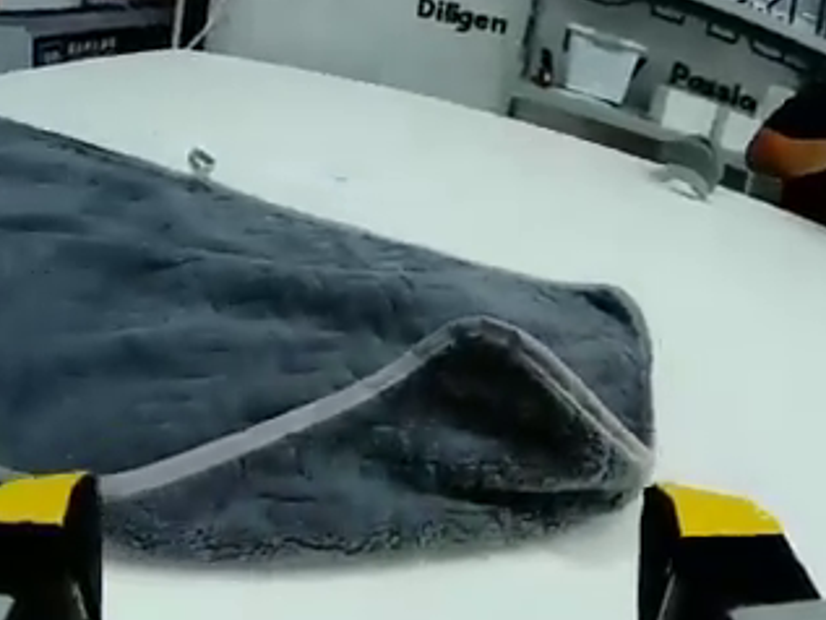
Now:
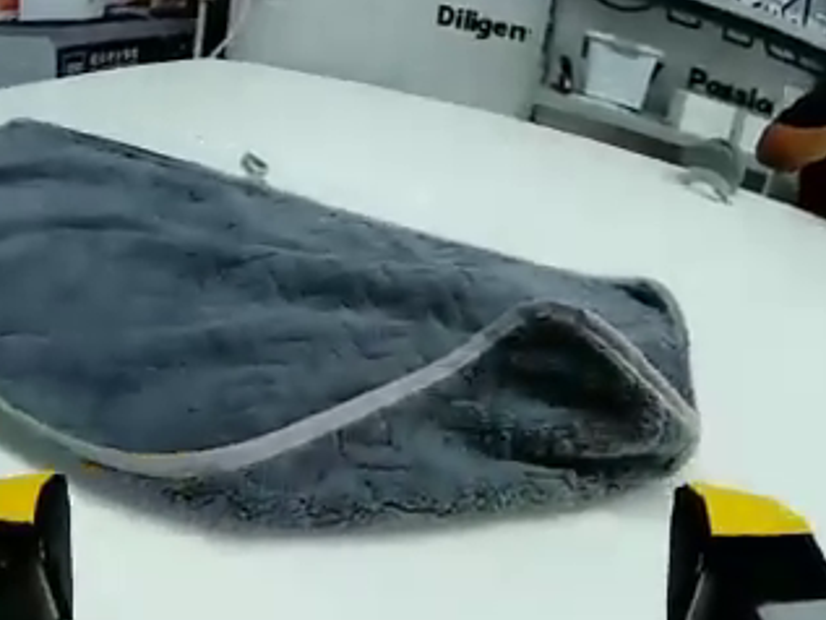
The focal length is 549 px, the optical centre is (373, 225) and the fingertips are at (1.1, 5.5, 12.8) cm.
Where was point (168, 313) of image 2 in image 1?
[90, 320]
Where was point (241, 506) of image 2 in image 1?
[133, 535]
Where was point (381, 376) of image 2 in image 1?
[304, 394]
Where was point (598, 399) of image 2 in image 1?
[532, 431]
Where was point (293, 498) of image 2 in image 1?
[189, 529]
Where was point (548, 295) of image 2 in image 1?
[491, 308]
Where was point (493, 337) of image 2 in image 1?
[423, 356]
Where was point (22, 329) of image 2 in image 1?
out of view
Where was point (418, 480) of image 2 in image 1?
[327, 514]
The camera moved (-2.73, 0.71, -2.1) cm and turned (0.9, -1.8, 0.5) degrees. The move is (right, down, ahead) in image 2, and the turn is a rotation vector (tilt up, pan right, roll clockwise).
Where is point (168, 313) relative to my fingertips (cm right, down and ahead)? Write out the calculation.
Same point in image 1: (90, 320)
Lens distortion: too large to triangulate
Depth by eye ≈ 27.4 cm
Right of the camera ≈ -10.9 cm
Down from the camera ≈ 4.7 cm
From the fingertips = (right, down, depth) − fingertips = (-10.9, 4.7, 27.4) − (1.1, 5.5, 12.8) = (-12.0, -0.8, 14.6) cm
Would the fingertips close on that exact spot? no
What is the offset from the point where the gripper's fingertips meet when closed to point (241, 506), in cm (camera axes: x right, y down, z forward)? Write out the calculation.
Same point in image 1: (133, 535)
Lens distortion: too large to triangulate
Depth by eye ≈ 17.8 cm
Right of the camera ≈ -4.8 cm
Down from the camera ≈ 10.3 cm
From the fingertips = (right, down, depth) − fingertips = (-4.8, 10.3, 17.8) − (1.1, 5.5, 12.8) = (-5.9, 4.8, 5.0) cm
Would the fingertips close on that exact spot? no
